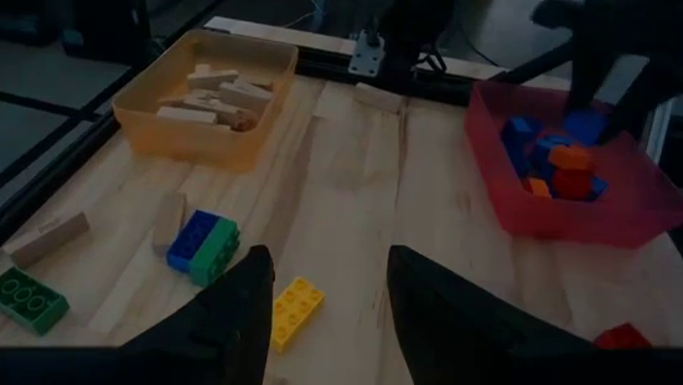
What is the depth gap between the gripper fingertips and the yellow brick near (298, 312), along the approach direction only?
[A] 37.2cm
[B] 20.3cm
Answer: B
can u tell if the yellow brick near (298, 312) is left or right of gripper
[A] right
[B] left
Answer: B
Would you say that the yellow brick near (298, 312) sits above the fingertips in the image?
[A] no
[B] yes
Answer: A
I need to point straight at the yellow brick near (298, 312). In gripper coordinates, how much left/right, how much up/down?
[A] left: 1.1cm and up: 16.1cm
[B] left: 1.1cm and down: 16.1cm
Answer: B
